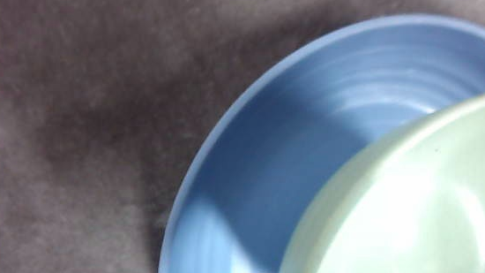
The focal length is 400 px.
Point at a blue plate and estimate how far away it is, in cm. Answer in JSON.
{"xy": [382, 72], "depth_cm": 16.3}
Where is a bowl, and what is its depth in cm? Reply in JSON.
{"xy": [423, 246], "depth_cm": 16.8}
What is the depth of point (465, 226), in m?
0.167
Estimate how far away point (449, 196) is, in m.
0.161
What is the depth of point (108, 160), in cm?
14.9
